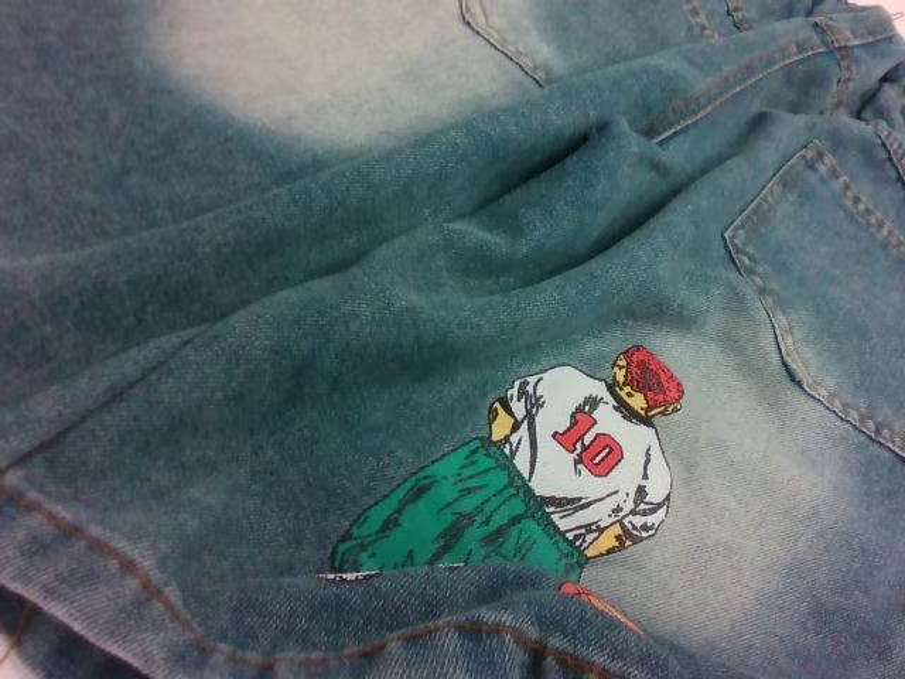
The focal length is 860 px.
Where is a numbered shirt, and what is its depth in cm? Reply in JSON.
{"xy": [591, 460], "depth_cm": 25.3}
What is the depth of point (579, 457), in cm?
25.1
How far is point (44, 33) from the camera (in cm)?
24.7
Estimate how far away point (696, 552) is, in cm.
25.6
